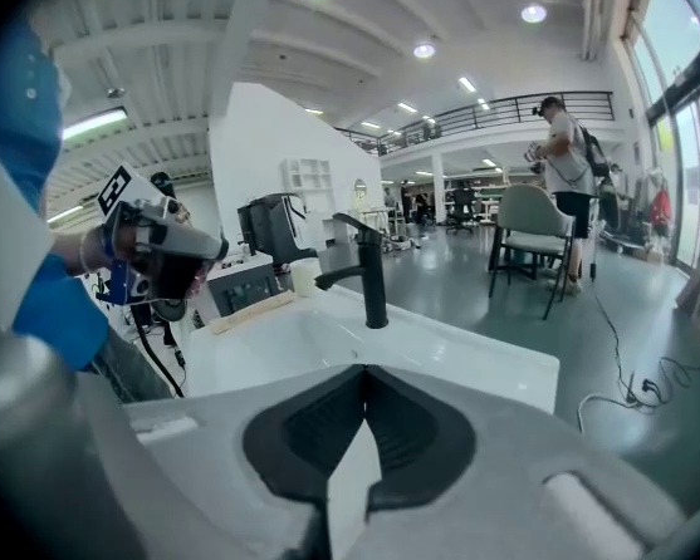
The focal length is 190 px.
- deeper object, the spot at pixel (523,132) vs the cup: the spot at pixel (523,132)
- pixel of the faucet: (375,278)
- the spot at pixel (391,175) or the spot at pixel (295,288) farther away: the spot at pixel (391,175)
